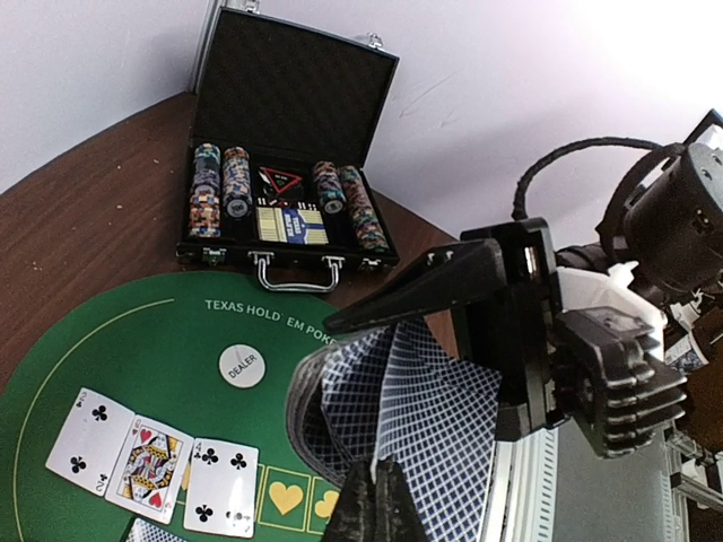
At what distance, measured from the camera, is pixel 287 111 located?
1.756ft

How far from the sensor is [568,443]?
0.487 m

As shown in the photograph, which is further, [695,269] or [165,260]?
[165,260]

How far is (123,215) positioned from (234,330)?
21.8 cm

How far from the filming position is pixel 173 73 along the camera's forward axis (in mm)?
575

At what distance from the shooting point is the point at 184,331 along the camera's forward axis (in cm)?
35.8

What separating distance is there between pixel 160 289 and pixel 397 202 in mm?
440

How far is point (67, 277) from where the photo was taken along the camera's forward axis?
32.5cm

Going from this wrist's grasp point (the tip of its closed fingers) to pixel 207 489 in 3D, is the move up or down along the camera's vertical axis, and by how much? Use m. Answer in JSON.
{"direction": "down", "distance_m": 0.126}

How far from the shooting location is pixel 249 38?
0.445m

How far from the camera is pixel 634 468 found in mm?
516

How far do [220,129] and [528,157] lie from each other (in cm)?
51.3

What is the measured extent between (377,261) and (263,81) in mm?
316

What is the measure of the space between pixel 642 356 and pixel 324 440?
0.321ft

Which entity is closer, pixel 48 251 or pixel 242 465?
pixel 242 465

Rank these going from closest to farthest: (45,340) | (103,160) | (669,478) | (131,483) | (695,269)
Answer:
(695,269) → (131,483) → (45,340) → (103,160) → (669,478)

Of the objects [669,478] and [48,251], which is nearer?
[48,251]

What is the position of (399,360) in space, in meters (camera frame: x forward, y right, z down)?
(0.138, 0.010, 0.029)

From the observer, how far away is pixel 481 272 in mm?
147

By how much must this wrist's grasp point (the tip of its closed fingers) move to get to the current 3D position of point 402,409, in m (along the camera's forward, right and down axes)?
(0.029, 0.009, -0.010)

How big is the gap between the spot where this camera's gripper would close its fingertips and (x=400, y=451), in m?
0.017

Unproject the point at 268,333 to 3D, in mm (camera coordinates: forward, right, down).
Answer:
(402, -114, 56)

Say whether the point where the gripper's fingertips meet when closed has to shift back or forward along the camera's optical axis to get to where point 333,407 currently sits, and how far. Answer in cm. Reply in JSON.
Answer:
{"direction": "forward", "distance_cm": 1.8}

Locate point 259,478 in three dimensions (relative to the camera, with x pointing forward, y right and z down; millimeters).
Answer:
(303, -103, 177)

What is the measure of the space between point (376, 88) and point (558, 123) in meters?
0.314

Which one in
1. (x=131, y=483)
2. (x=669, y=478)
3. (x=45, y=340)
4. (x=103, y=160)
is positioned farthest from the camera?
(x=669, y=478)

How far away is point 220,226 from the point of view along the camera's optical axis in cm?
44.9
